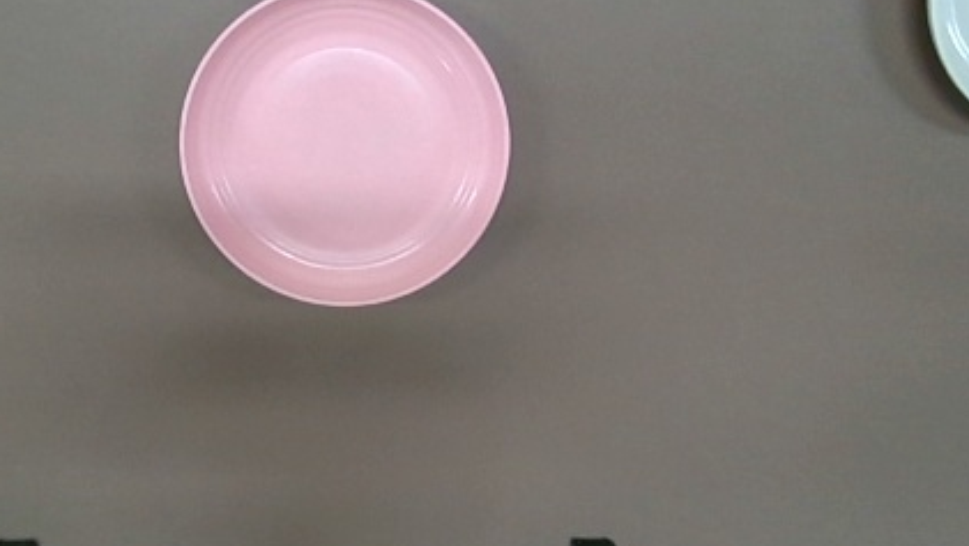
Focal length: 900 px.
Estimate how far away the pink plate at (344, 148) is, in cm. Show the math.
Physical size ≈ 19.7 cm
Edge pixels: (180, 143), (507, 143)
Size in pixels = 507 − 180 = 327 px
Distance = focal length × physical size / size in pixels = 900 × 19.7 / 327 = 54.2 cm
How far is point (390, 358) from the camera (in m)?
0.60
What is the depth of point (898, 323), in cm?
59.9
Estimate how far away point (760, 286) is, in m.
0.59
